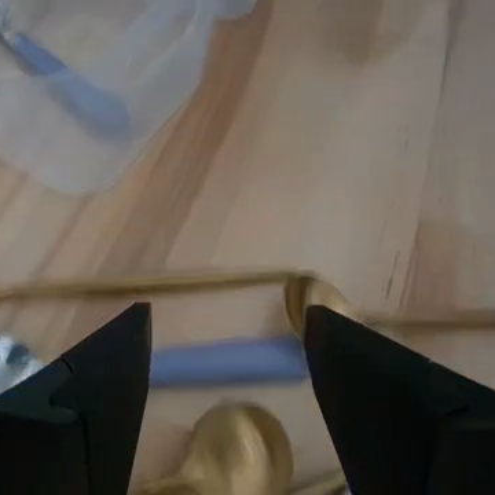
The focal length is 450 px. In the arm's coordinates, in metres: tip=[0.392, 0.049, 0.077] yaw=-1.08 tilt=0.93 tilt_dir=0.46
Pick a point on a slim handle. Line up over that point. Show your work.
Slim handle: pixel (98, 107)
Spot straight below the gripper: (213, 406)
Offset right in the picture ~ -0.063 m
Offset up in the picture ~ 0.162 m
Picture right, in the arm's axes = (cos(yaw), sin(yaw)) = (cos(-1.08), sin(-1.08)) = (0.471, -0.882)
Picture up, in the arm's axes = (-sin(yaw), cos(yaw)) = (0.882, 0.471)
Move = offset right * picture right + offset up * picture up = -0.063 * (0.471, -0.882) + 0.162 * (0.882, 0.471) = (0.113, 0.132) m
Target = tip + move = (0.392, 0.049) + (0.113, 0.132) = (0.505, 0.181) m
Distance to move = sqrt(0.113**2 + 0.132**2) = 0.174 m
Lined up before moving (within 0.02 m)? 0.174 >= 0.02, so no
